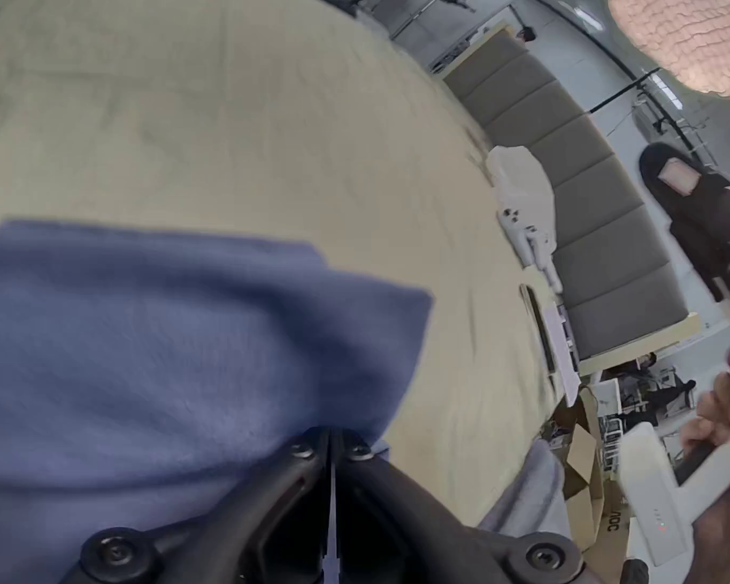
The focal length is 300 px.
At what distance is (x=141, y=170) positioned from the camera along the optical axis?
130 mm

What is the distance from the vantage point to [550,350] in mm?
490

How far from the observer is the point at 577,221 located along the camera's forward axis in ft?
2.327

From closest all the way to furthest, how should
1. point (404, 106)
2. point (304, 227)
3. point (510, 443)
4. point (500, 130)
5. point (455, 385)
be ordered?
point (304, 227) < point (455, 385) < point (510, 443) < point (404, 106) < point (500, 130)

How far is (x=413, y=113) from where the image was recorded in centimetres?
49.4

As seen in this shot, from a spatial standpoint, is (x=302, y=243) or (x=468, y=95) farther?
(x=468, y=95)

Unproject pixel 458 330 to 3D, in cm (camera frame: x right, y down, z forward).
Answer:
(9.1, 3.7, 28.4)

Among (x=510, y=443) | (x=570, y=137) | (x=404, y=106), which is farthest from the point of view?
(x=570, y=137)

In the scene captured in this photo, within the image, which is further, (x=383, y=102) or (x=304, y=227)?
(x=383, y=102)

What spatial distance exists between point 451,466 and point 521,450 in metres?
0.154

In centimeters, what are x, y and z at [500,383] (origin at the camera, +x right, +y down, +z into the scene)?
(15.2, 10.0, 30.9)

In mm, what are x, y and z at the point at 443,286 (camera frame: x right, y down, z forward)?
(78, -5, 296)

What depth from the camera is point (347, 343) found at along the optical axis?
126mm

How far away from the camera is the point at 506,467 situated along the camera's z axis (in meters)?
0.260

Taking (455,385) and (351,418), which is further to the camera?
(455,385)

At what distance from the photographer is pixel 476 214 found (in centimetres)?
47.3

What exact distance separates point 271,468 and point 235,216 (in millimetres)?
141

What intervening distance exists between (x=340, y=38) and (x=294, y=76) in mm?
330

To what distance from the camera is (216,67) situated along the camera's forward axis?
20.2 cm

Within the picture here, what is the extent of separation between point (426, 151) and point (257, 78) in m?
0.285

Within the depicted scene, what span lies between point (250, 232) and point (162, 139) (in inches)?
3.40

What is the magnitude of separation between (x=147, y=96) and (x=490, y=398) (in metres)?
0.394

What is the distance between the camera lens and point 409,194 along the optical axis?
1.080 ft
